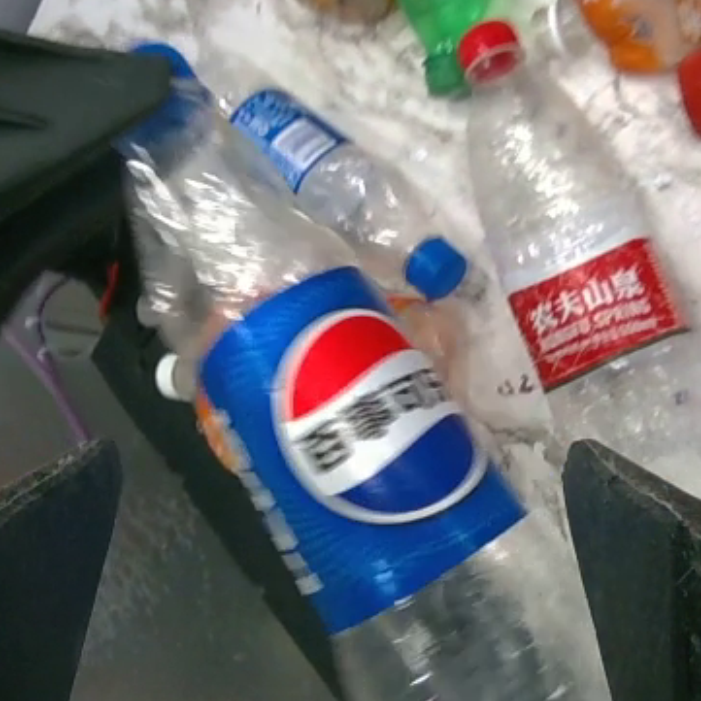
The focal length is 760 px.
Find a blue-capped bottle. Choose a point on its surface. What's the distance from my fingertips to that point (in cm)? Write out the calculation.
Where the fingertips would meet: pixel (339, 453), depth ≈ 14.9 cm
Blue-capped bottle: pixel (443, 589), depth ≈ 17.0 cm
Forward = object depth - fingertip depth = 17.0 - 14.9 = 2.1 cm
Right of the fingertips ≈ 2.3 cm
Down from the fingertips ≈ 3.3 cm
Total distance = √(forward² + right² + down²) = √(2.1² + 2.3² + 3.3²) = 4.5 cm
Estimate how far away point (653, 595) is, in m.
0.101
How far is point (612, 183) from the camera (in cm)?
34.8
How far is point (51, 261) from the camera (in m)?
0.242
